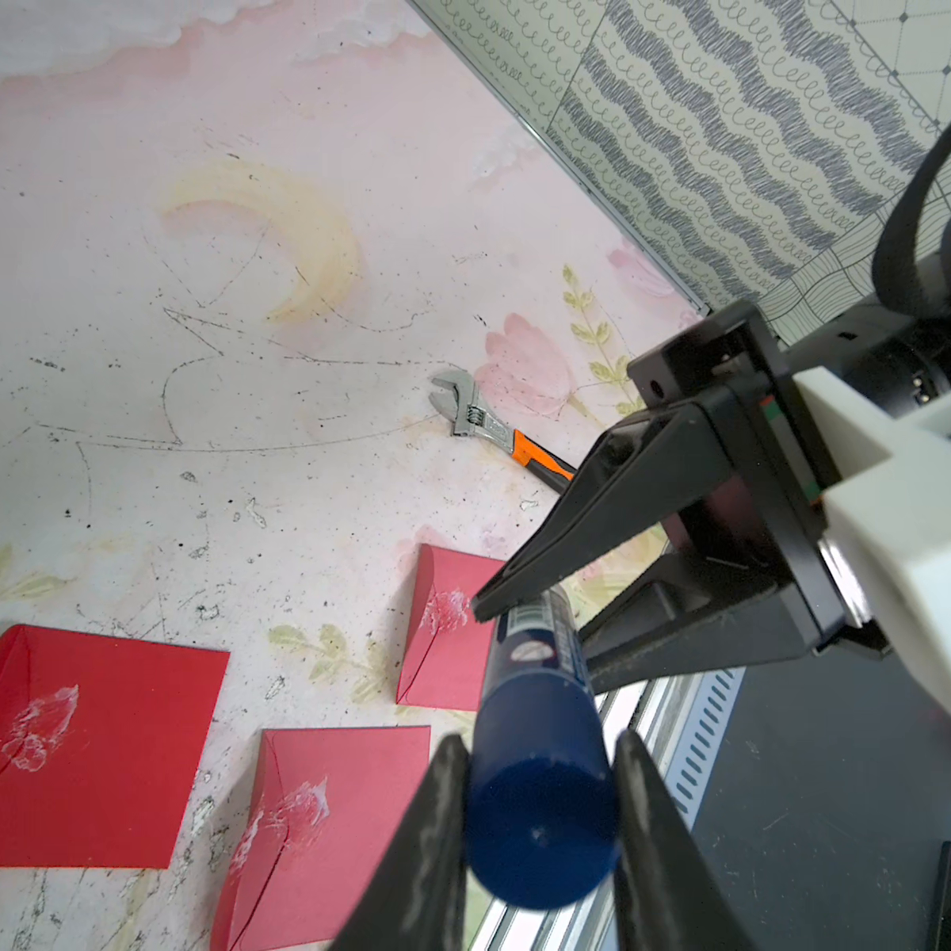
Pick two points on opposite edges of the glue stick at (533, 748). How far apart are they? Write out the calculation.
Actual span ≈ 2.1 cm
Opposite edges: (473, 748), (604, 748)
Span in the image = 604 - 473 = 131 px
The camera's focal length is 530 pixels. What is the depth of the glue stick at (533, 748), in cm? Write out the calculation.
Distance from the camera = focal length × actual span / span in the image = 530 × 2.1 / 131 = 8.5 cm
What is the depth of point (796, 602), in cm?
13.9
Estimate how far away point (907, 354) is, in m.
0.16
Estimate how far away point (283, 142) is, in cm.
48.5
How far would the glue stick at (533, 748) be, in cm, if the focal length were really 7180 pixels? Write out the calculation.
Distance from the camera = focal length × actual span / span in the image = 7180 × 2.1 / 131 = 115.1 cm
